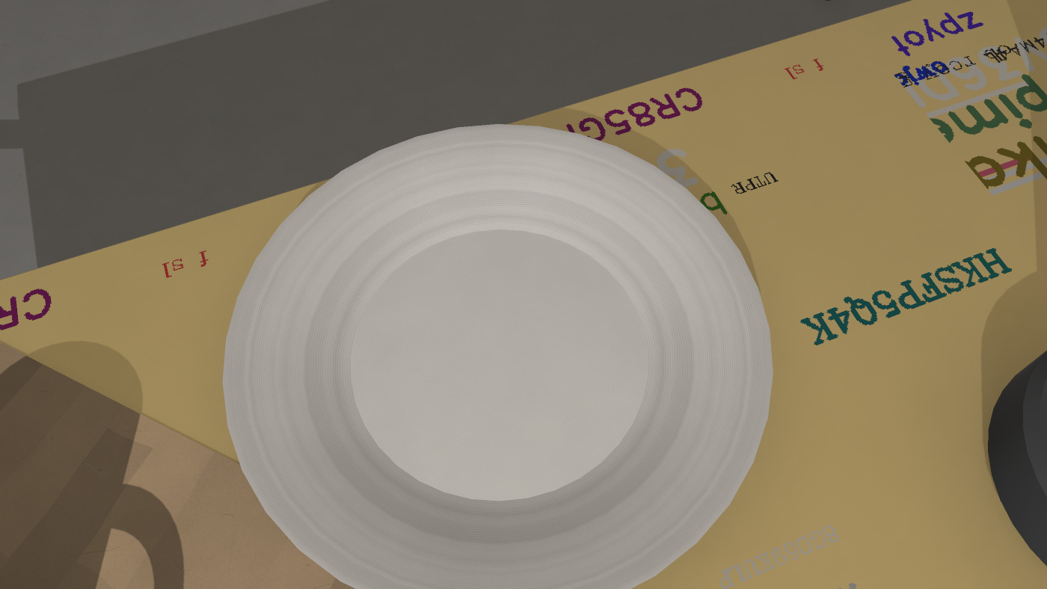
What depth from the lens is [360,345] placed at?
35.5cm

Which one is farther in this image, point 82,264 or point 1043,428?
point 82,264

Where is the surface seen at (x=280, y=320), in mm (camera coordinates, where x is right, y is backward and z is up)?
(-101, -348, -11)

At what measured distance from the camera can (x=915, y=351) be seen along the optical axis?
35.6 cm

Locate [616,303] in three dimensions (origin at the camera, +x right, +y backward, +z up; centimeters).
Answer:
(4.1, -36.4, -0.4)

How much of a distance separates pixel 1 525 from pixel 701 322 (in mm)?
288

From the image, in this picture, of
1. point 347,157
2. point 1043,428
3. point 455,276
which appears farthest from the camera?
point 347,157

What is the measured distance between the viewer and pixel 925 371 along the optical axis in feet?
1.153

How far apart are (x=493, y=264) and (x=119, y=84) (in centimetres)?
146.3

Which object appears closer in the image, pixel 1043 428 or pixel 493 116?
pixel 1043 428

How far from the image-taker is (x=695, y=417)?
1.080 feet

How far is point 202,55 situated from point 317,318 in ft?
4.720

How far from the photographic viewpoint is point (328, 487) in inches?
12.41

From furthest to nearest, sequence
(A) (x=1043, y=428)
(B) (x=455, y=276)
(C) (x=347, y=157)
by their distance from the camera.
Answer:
(C) (x=347, y=157) > (B) (x=455, y=276) > (A) (x=1043, y=428)

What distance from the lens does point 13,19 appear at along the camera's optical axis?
1.658 m

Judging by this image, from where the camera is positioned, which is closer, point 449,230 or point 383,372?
point 383,372

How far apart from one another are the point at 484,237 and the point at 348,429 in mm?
107

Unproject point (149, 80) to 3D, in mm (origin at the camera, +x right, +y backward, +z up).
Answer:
(-706, -1577, 405)

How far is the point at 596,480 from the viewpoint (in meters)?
0.324

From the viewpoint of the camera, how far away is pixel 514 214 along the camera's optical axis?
1.261ft

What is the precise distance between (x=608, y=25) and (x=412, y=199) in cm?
136.4

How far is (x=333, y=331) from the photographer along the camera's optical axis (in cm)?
35.5

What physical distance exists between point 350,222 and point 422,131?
117.2cm
